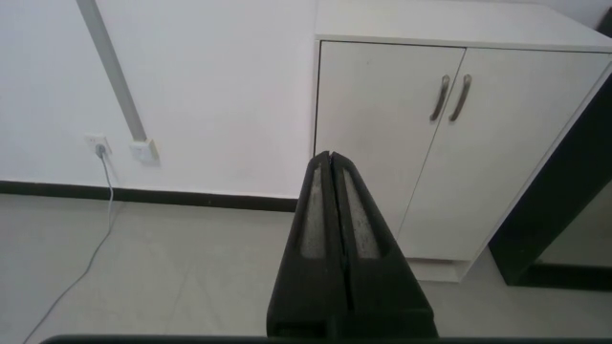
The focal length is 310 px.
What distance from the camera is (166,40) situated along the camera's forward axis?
2.696 ft

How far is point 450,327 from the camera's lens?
95.3cm

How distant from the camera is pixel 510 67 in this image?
1.801 ft

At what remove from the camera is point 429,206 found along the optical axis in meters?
0.799

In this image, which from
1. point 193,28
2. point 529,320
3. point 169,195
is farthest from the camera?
point 169,195

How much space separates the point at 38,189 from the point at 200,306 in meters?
0.861

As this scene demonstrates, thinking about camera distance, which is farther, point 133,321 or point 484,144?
point 133,321

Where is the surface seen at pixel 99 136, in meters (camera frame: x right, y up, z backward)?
(-0.686, 0.134, -1.048)

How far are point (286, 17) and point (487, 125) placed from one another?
522mm

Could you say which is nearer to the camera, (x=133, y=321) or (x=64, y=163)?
(x=133, y=321)

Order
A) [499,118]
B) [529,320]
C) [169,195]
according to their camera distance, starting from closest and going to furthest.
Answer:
[499,118] < [529,320] < [169,195]

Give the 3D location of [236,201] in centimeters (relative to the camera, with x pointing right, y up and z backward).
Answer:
(-26.4, -9.6, -122.0)

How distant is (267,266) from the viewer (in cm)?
107.3

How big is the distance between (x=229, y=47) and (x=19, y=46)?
57.7 centimetres

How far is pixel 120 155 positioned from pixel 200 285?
536 mm

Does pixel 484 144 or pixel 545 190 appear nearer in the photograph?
pixel 484 144

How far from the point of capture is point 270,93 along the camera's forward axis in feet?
2.987

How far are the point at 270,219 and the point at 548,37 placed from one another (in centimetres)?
96.3

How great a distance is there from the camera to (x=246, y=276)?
1.040 m

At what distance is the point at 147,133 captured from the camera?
1.029m

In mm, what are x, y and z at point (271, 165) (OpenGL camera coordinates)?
(-118, 37, -1100)

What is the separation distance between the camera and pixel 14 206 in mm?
1221

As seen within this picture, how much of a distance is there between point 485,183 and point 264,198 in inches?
29.37
